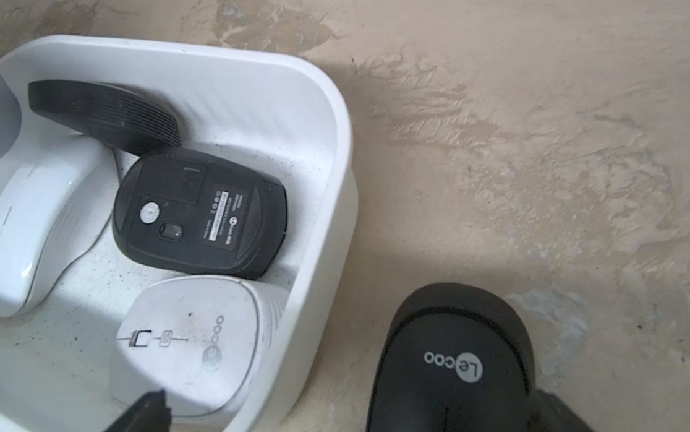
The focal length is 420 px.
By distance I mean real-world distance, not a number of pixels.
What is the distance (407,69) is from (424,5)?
0.050 metres

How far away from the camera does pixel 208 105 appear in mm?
241

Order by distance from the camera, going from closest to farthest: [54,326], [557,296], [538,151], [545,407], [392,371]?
[545,407] < [392,371] < [557,296] < [538,151] < [54,326]

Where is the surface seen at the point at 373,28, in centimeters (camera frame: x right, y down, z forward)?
(1.9, -11.7, 27.1)

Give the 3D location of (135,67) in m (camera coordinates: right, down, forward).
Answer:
(-0.119, -0.079, 0.232)

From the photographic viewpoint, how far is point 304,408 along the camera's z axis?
7.70 inches

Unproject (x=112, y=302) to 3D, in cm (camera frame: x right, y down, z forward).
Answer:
(-13.1, 4.5, 24.0)

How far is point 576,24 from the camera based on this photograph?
0.759 ft

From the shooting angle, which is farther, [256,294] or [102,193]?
[102,193]

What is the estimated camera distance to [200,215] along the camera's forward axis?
21.2cm

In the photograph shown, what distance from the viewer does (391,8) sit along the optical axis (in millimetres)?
273

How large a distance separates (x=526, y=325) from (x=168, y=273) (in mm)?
186

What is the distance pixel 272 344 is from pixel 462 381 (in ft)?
0.227

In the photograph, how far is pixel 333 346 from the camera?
202 millimetres

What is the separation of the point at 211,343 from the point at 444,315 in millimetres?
97

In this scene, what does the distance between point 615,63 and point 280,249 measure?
0.202 m

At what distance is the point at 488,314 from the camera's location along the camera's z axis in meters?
0.163

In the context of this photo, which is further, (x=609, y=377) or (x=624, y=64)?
(x=624, y=64)

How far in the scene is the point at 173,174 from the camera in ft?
0.727

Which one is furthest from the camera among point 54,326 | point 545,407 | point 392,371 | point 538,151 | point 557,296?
point 54,326

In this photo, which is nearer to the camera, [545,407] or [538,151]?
[545,407]

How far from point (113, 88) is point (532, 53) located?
23.6 centimetres

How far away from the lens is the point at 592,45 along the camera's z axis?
22.4 cm
